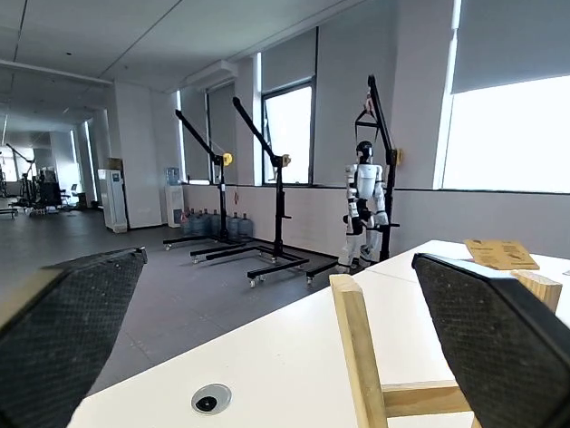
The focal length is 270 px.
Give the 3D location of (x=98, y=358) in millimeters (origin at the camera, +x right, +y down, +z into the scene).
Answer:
(-48, 37, 68)

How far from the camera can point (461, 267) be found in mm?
73

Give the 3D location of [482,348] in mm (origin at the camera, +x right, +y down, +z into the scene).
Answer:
(45, 31, 61)

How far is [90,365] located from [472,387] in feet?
0.307

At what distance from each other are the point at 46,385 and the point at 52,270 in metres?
0.024

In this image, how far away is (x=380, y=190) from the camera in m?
2.187

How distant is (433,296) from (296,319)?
55.6cm

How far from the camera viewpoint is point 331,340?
51.8cm

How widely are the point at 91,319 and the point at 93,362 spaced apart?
0.011 meters

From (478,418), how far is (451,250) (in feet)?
4.092

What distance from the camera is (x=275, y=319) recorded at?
0.598 metres

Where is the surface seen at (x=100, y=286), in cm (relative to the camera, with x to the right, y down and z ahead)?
(-4.8, 1.9, 7.1)

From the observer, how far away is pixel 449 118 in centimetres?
228.4

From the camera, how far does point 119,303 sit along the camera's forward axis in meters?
0.079

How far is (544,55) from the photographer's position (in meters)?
1.813

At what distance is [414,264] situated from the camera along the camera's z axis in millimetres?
99

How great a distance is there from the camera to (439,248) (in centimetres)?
116.3
